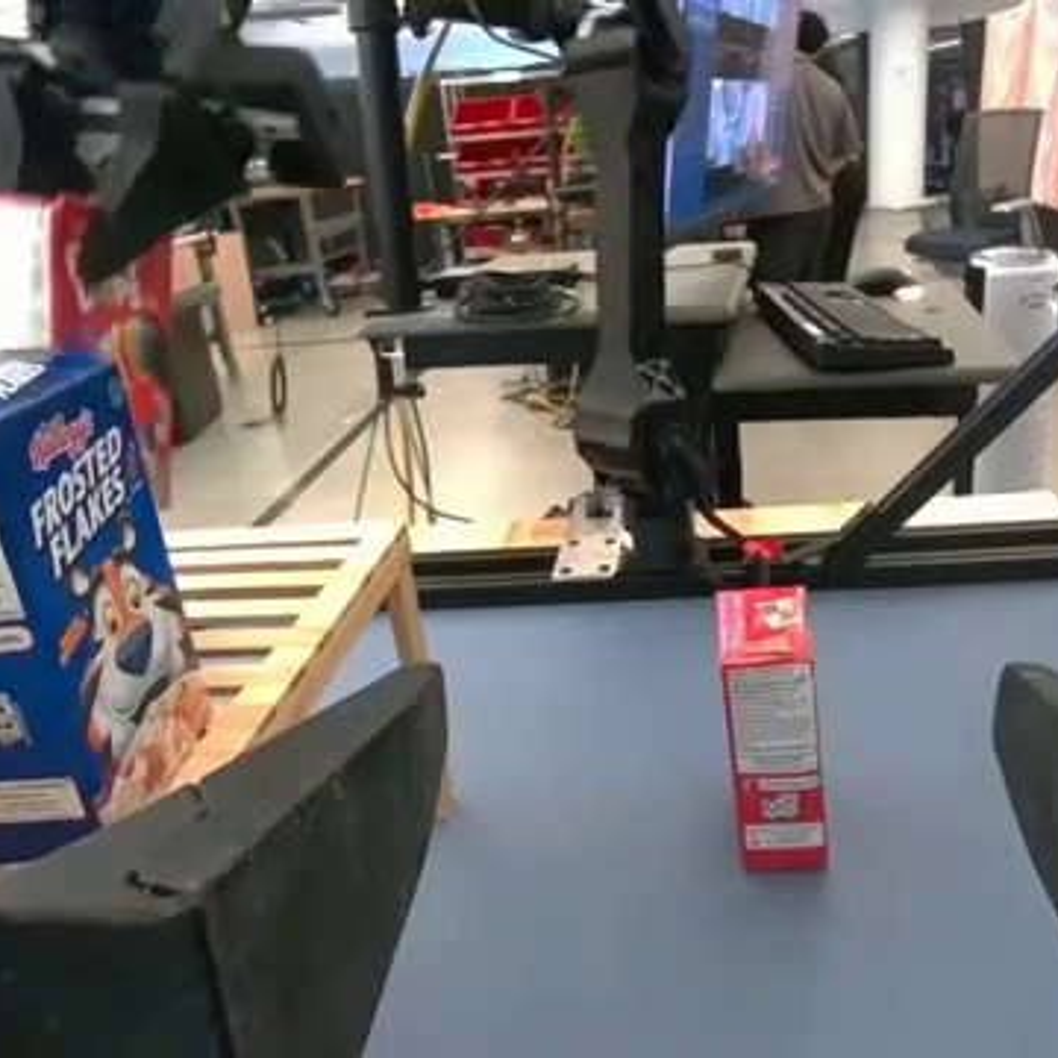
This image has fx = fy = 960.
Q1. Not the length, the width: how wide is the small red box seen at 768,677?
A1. Something like 1.5 in.

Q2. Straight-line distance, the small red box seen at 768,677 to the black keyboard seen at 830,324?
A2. Approximately 33.0 in.

